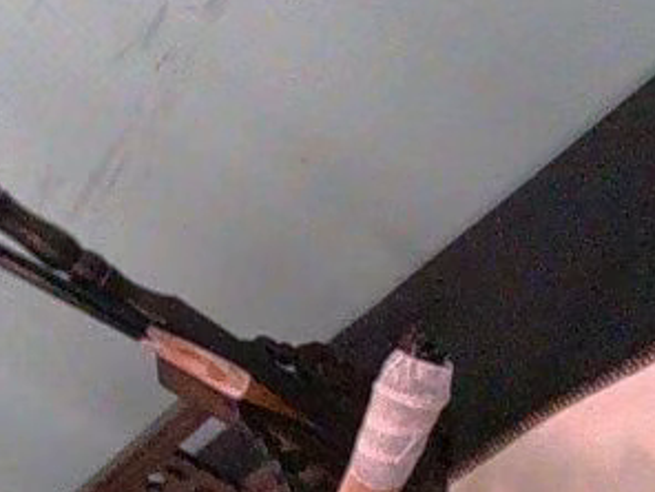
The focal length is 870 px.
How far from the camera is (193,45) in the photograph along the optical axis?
1.336 ft

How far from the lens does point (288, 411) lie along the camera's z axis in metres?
0.293

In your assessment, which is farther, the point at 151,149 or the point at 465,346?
the point at 151,149

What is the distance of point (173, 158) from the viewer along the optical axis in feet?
1.454

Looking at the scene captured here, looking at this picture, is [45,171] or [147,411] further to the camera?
[147,411]

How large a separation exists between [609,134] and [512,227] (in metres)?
0.057

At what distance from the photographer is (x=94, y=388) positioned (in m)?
0.552

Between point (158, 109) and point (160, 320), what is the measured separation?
6.90 inches

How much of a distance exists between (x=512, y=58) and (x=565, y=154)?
0.050m

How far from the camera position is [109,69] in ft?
1.364

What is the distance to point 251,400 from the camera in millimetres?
287

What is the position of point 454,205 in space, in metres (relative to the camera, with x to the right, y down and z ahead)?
(0.063, -0.020, 0.451)

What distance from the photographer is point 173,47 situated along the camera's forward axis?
408 mm

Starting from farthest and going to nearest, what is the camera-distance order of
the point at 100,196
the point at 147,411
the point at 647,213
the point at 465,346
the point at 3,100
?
the point at 147,411 → the point at 100,196 → the point at 3,100 → the point at 465,346 → the point at 647,213

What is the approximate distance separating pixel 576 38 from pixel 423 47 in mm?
65

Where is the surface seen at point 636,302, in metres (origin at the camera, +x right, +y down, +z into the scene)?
(0.110, 0.021, 0.319)

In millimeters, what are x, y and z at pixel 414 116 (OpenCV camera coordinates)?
(40, -60, 423)

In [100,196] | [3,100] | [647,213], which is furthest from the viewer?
[100,196]

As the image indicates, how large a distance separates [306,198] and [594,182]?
0.142 m

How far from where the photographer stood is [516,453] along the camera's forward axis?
0.316 m

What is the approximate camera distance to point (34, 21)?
403 mm

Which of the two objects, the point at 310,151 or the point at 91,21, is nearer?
the point at 91,21

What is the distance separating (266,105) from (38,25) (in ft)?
0.365
